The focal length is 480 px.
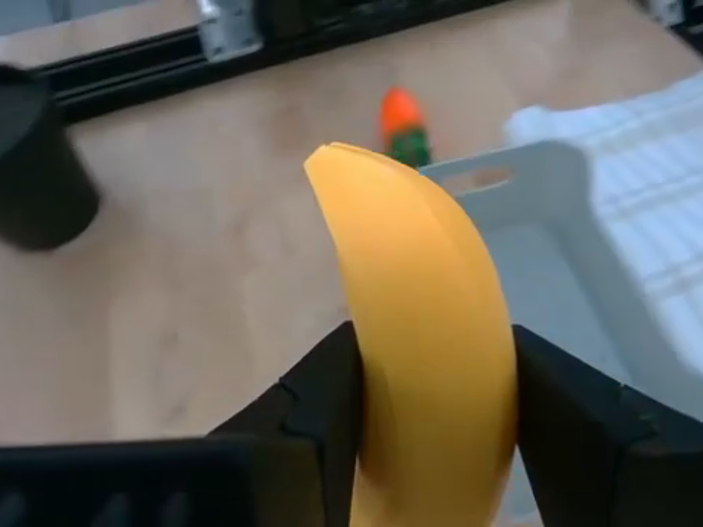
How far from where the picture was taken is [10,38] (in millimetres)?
532

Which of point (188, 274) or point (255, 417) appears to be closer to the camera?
point (255, 417)

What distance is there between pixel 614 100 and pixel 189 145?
0.372 meters

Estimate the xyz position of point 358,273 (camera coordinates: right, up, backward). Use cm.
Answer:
(0.1, -0.2, -8.5)

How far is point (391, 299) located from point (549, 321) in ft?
0.816

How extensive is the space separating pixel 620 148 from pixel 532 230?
0.110m

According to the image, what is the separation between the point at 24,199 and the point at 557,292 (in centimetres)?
36.6

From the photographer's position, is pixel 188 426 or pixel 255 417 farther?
pixel 188 426

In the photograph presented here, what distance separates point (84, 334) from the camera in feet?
1.139

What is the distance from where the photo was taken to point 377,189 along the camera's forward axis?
8.9 centimetres

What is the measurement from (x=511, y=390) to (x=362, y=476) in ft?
0.103

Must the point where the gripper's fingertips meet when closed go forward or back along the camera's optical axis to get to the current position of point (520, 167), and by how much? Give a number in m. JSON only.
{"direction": "forward", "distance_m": 0.179}

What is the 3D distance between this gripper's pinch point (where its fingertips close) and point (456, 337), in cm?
3.0

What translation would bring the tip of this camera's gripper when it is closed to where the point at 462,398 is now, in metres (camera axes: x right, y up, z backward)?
(-0.003, -0.002, 0.030)

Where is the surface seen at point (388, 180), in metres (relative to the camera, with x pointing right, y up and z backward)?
(0.007, 0.015, -0.089)

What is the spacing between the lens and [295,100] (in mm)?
443

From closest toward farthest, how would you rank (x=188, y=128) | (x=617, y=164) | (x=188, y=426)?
(x=188, y=426)
(x=617, y=164)
(x=188, y=128)

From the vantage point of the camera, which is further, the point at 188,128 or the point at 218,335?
the point at 188,128

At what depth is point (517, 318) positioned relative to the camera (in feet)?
0.985

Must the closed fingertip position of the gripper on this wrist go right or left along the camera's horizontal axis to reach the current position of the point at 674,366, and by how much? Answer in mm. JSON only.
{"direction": "right", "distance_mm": 146}

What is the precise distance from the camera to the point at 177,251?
0.373m

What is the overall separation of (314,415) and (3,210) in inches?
14.13

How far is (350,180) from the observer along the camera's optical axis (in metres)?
0.091

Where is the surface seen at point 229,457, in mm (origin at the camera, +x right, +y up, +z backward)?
(-9, -15, -37)

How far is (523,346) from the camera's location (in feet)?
0.299

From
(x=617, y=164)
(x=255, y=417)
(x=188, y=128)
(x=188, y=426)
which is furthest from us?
(x=188, y=128)

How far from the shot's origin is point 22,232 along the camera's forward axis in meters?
0.365
